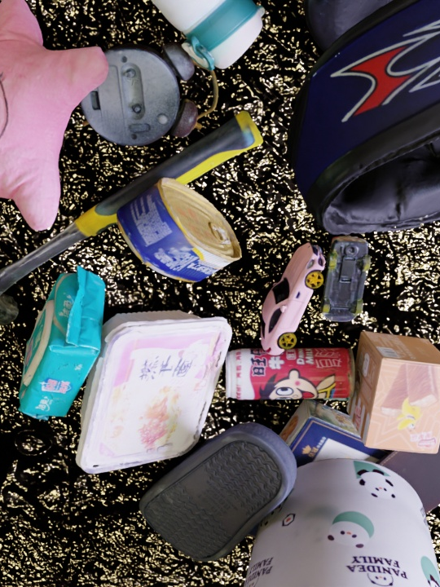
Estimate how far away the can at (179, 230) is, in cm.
66.5
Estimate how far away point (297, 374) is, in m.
0.76
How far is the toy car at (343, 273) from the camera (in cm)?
75.0
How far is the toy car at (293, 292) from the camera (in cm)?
74.4
